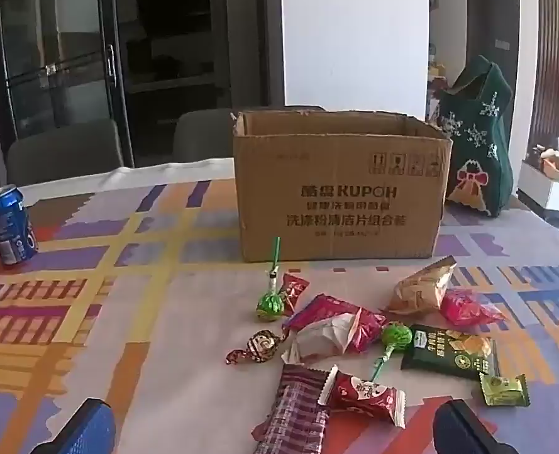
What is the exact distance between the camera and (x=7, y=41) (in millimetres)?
1468

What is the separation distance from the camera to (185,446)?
0.23m

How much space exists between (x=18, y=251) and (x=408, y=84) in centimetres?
153.7

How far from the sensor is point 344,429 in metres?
0.24

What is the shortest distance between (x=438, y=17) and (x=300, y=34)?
3153 mm

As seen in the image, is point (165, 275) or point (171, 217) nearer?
point (165, 275)

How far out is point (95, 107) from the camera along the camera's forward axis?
1.66m

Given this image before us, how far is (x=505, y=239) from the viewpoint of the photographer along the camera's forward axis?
1.649ft

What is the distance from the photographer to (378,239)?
0.44 m

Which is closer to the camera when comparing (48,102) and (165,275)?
(165,275)

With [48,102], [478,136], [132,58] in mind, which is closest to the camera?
[478,136]

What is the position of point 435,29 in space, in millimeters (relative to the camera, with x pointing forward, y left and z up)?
(3717, -1722, 2300)

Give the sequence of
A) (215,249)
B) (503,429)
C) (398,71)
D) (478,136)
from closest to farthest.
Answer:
(503,429) < (215,249) < (478,136) < (398,71)

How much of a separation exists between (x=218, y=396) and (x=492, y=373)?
0.23 metres

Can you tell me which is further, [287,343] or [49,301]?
[49,301]

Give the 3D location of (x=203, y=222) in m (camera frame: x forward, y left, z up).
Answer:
(0.562, 0.111, 0.007)

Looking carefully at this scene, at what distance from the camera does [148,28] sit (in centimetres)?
329.8

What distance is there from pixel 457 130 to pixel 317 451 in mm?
506

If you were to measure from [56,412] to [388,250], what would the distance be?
15.24 inches

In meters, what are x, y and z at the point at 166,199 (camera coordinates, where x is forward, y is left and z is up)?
(0.663, 0.197, 0.053)

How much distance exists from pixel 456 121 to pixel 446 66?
12.257 feet

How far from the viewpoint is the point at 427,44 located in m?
1.44

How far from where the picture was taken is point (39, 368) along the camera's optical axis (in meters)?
0.29
